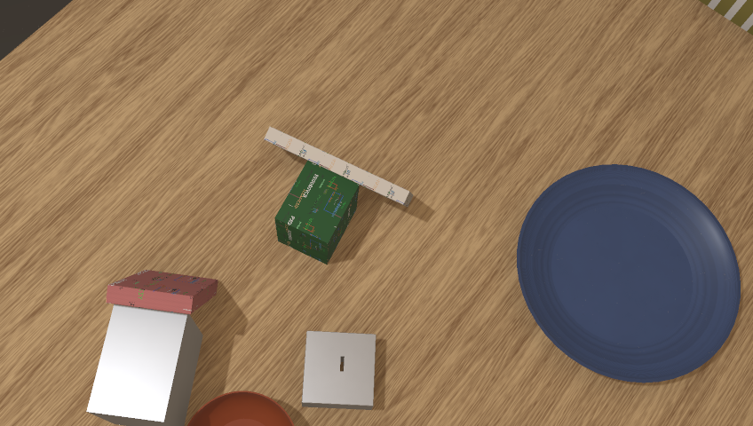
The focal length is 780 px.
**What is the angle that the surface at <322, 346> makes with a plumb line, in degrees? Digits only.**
90

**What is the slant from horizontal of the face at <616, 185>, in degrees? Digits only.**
25

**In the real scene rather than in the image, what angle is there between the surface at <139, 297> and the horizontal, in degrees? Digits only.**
24

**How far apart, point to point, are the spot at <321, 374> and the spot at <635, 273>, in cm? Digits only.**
40

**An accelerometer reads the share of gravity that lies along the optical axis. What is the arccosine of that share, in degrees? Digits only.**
22

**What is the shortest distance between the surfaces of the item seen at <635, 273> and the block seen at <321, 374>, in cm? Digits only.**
18

